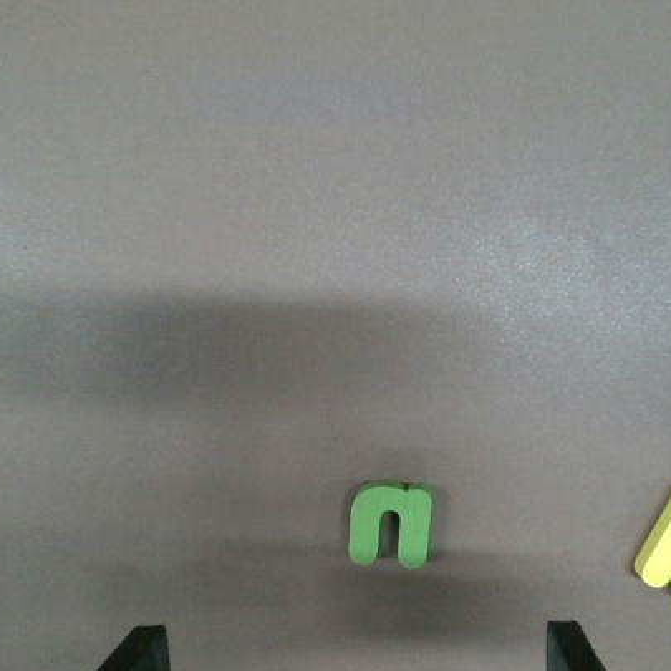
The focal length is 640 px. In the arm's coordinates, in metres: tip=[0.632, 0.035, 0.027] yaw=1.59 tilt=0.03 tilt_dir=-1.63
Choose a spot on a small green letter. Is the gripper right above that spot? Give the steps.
Small green letter: pixel (376, 501)
Going straight down, the gripper lands at: (367, 582)
Offset right in the image ≈ 0.004 m
Offset up in the image ≈ 0.027 m
Image right, in the arm's axes = (cos(yaw), sin(yaw)) = (cos(1.59), sin(1.59)) = (-0.019, 1.000)
Image up, in the arm's axes = (-sin(yaw), cos(yaw)) = (-1.000, -0.019)
Move = offset right * image right + offset up * image up = 0.004 * (-0.019, 1.000) + 0.027 * (-1.000, -0.019) = (-0.027, 0.003) m
Goal = tip + move = (0.632, 0.035) + (-0.027, 0.003) = (0.605, 0.038) m
Distance to move = sqrt((-0.027)^2 + 0.003^2) = 0.027 m
Lined up (within 0.02 m)? 0.027 >= 0.02, so no
